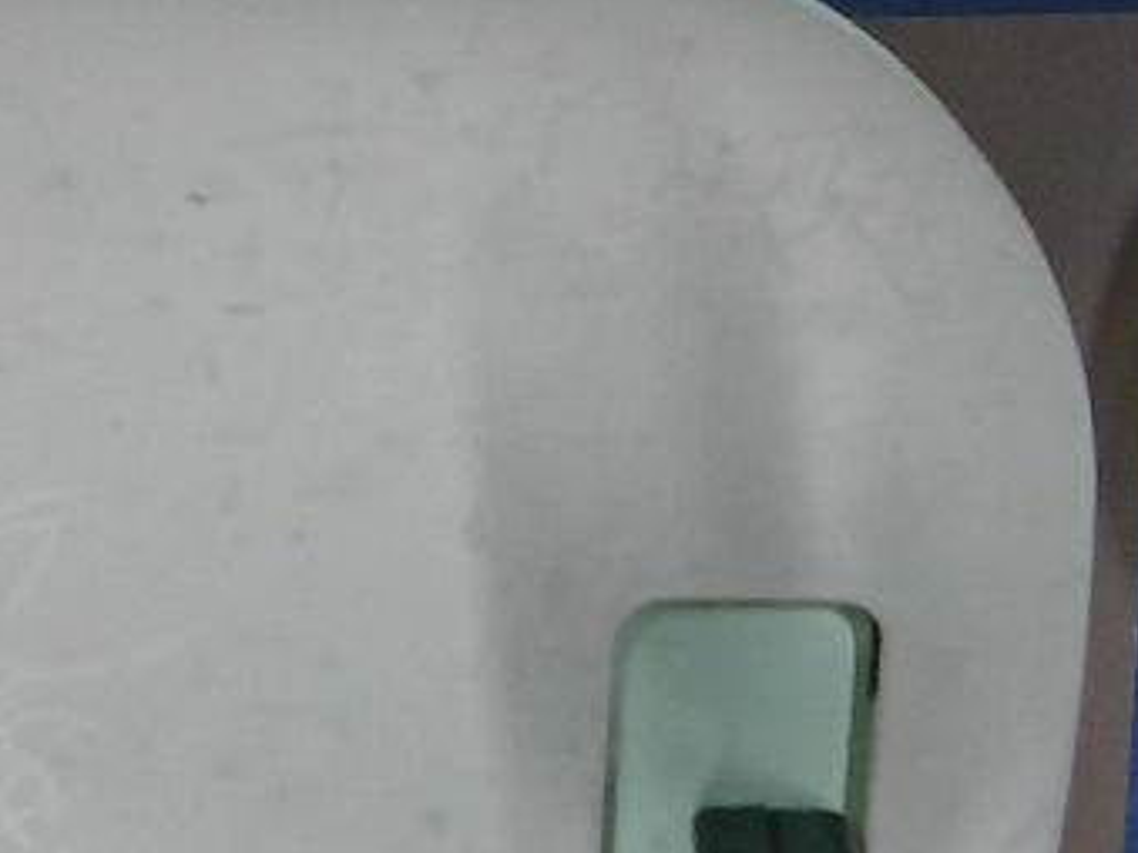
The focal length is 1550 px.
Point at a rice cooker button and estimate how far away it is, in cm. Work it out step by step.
Position in the image: (726, 700)
Opposite edges: (604, 784), (863, 798)
Apparent size = √((863 - 604)² + (798 - 784)²) = 259 px
Real size ≈ 2.6 cm
Depth = focal length × real size / apparent size = 1550 × 2.6 / 259 = 15.6 cm
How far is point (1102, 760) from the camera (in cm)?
35.4
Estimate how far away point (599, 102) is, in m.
0.138
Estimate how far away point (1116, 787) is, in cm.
35.6
